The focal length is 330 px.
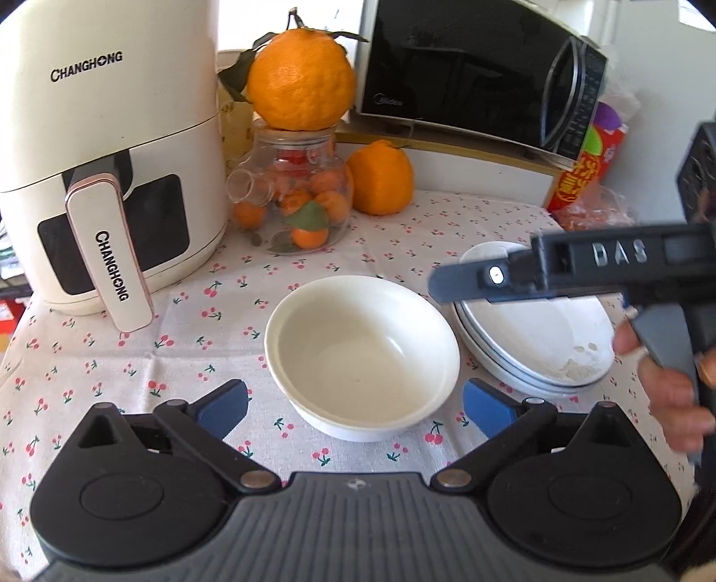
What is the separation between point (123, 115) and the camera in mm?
155

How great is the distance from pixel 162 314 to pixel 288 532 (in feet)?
0.846

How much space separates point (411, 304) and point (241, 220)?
21.4 centimetres

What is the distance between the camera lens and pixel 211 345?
0.781 ft

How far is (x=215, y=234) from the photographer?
0.960ft

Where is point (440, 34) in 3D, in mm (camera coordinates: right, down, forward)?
(113, -357, 322)

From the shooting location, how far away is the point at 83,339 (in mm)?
216

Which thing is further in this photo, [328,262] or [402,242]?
[402,242]

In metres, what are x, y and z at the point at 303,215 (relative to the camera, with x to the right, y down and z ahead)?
(-0.050, -0.086, 0.311)

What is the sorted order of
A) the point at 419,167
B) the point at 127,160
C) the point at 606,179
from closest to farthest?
1. the point at 127,160
2. the point at 419,167
3. the point at 606,179

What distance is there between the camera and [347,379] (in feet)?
0.712

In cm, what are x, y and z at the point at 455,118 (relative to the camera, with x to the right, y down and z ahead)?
(14.6, -27.0, 41.5)

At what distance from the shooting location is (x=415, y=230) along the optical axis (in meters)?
0.411

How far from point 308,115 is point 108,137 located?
6.18 inches

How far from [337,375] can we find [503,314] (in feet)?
0.588

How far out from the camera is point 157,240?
0.769 feet

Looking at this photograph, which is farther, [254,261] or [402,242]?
[402,242]

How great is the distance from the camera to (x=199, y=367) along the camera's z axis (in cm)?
22.3

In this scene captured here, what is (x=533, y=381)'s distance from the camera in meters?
0.212

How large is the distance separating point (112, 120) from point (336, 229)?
0.250m

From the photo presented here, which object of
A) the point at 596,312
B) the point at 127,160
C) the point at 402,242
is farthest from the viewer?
the point at 402,242

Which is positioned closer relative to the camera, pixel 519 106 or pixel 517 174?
pixel 519 106

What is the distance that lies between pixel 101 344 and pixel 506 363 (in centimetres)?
31.9
